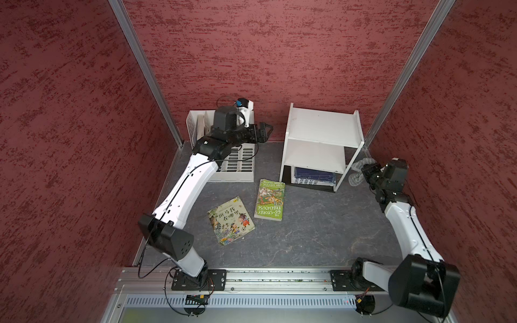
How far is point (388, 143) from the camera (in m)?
1.06
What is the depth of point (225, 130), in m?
0.54
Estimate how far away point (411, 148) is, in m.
0.90
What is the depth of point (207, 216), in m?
0.92
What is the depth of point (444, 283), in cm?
39.4
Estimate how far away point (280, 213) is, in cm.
90.7
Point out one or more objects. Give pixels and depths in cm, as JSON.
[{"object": "green Treehouse book", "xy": [270, 204], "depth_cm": 93.4}, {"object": "blue book under shelf", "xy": [303, 175], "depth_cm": 97.6}]
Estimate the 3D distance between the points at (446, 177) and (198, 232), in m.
1.02
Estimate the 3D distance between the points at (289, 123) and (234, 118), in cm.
31.5
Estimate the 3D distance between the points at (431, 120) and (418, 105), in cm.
10.3
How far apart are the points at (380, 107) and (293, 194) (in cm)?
68.4
